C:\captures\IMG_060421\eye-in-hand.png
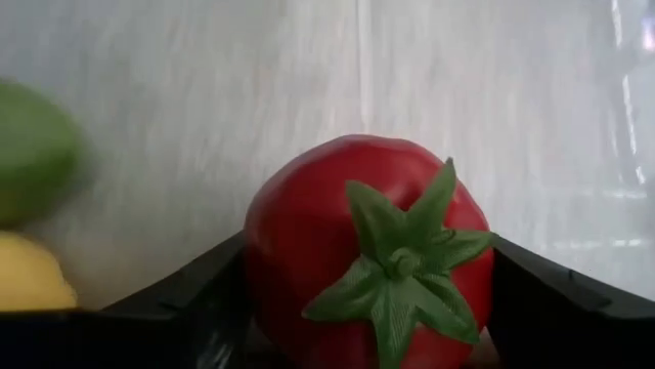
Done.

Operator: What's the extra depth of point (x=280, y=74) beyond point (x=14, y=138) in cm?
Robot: Relative to point (x=14, y=138), point (x=280, y=74) is further back by 5.2 centimetres.
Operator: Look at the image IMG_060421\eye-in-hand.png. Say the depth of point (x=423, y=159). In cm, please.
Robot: Measured from the camera, point (x=423, y=159) is 8.3 centimetres away.
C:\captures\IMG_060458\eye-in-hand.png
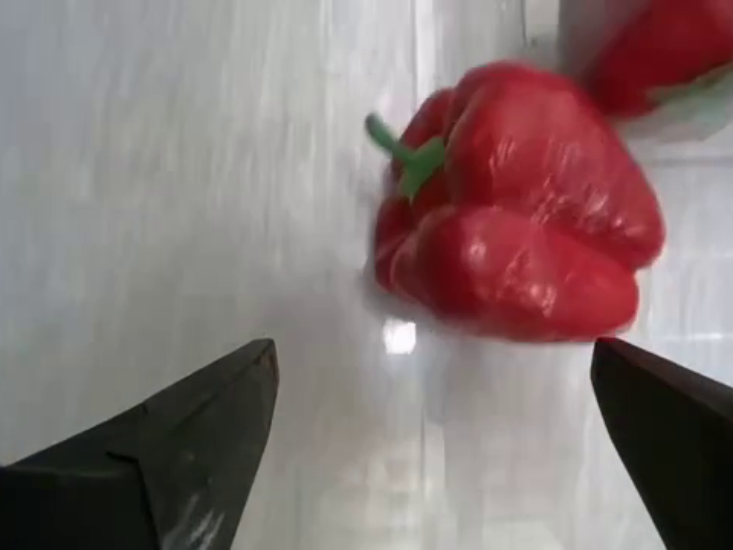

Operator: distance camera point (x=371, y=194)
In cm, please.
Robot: The estimated depth of point (x=371, y=194) from the camera is 16.0 centimetres.
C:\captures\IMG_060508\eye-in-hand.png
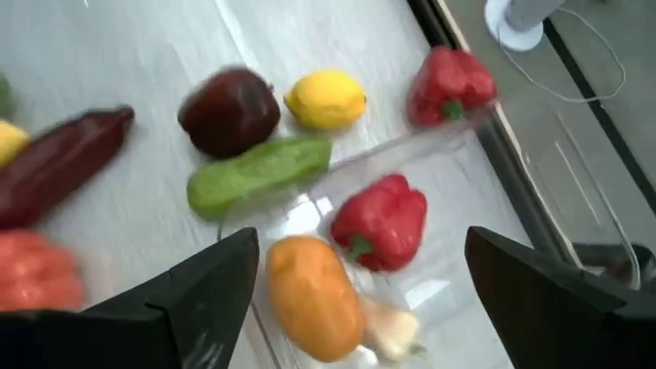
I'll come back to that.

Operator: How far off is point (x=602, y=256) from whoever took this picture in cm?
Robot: Point (x=602, y=256) appears at a camera distance of 31.8 centimetres.
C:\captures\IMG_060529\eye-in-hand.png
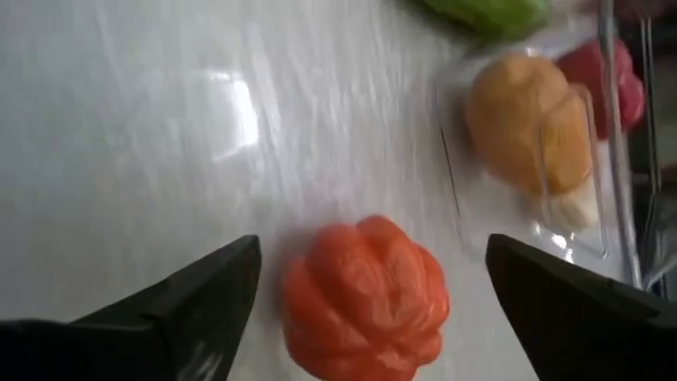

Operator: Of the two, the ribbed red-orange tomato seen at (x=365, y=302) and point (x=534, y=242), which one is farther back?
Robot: Comparing how far the ribbed red-orange tomato seen at (x=365, y=302) and point (x=534, y=242) are from the camera, the farther is point (x=534, y=242).
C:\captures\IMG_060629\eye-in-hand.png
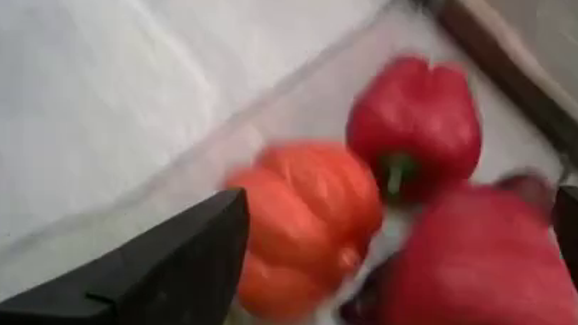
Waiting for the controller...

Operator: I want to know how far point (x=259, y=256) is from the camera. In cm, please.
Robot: Point (x=259, y=256) is at a depth of 19.3 centimetres.
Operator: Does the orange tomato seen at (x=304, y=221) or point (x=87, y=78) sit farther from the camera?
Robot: Of the orange tomato seen at (x=304, y=221) and point (x=87, y=78), the more distant from the viewpoint is point (x=87, y=78).
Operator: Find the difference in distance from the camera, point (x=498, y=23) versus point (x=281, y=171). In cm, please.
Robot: The front-to-back separation from point (x=281, y=171) back to point (x=498, y=23) is 8.8 centimetres.
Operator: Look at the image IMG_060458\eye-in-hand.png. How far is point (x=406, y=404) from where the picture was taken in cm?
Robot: Point (x=406, y=404) lies at roughly 15.6 centimetres from the camera.
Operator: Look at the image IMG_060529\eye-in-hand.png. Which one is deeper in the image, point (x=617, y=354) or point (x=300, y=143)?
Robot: Of point (x=300, y=143) and point (x=617, y=354), the more distant from the viewpoint is point (x=300, y=143).
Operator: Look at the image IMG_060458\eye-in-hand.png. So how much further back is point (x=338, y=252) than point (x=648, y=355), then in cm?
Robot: Subtracting the depth of point (x=648, y=355) from that of point (x=338, y=252) gives 6.6 centimetres.
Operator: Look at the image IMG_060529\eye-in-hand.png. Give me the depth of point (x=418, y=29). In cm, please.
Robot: The camera depth at point (x=418, y=29) is 22.2 centimetres.
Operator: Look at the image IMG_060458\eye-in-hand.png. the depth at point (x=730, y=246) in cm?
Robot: The distance from the camera to point (x=730, y=246) is 16.9 centimetres.
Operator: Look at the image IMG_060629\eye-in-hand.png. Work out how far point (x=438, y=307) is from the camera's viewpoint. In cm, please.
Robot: The camera is separated from point (x=438, y=307) by 16.5 centimetres.
